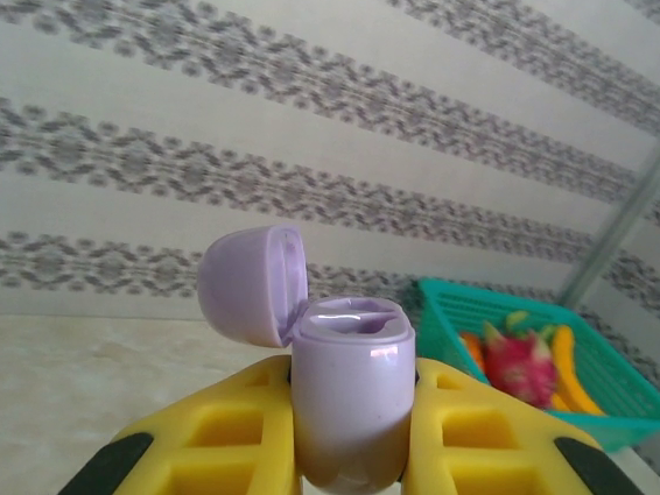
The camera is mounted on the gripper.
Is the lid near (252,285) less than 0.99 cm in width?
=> no
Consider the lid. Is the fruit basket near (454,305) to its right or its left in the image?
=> right
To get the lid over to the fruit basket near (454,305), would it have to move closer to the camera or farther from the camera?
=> farther
